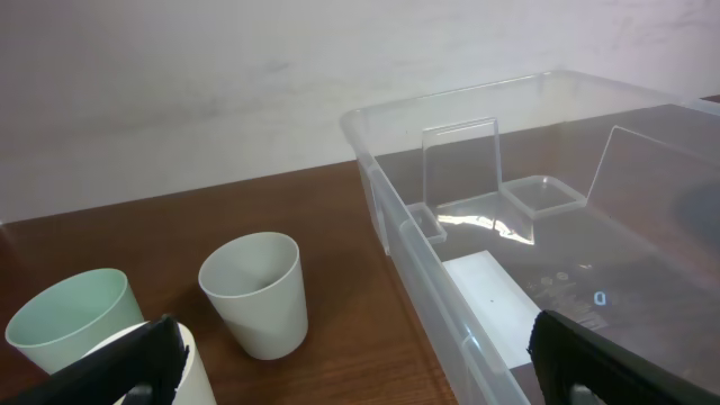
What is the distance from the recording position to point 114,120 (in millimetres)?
551

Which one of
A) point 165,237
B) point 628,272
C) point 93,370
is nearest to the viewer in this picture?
point 93,370

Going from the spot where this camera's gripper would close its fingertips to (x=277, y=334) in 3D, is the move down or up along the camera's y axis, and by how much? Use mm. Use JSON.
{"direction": "down", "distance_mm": 67}

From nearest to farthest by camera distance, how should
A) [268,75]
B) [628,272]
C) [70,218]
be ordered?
[628,272]
[268,75]
[70,218]

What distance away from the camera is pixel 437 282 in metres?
0.17

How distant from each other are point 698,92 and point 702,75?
0.097 ft

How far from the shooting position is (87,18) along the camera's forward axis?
1.583 feet

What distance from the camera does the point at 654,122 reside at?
325 mm

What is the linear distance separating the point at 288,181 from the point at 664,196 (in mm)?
477

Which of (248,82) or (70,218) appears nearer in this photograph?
(248,82)

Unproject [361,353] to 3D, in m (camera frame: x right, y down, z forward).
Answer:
(0.001, 0.122, 0.295)

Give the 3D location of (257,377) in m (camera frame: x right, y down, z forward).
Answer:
(-0.083, 0.138, 0.289)

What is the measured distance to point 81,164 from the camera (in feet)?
1.90

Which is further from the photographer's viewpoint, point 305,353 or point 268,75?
point 268,75

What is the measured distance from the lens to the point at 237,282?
0.32 meters

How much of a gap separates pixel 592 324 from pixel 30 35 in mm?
728

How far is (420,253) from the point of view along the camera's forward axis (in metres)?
0.18

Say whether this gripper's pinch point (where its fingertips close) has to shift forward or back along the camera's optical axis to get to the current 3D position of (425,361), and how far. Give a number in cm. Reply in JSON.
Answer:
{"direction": "forward", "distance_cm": 18.6}

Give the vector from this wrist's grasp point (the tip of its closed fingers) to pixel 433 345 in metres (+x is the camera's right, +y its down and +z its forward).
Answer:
(0.056, 0.074, 0.180)

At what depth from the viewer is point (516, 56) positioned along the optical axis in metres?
0.57

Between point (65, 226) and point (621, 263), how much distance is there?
745mm

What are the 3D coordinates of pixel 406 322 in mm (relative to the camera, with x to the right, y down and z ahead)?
(40, 103, 315)

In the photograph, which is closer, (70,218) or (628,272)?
(628,272)

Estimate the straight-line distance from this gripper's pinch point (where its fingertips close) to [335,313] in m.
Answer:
0.25

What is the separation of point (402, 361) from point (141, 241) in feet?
1.32

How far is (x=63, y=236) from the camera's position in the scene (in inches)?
21.44
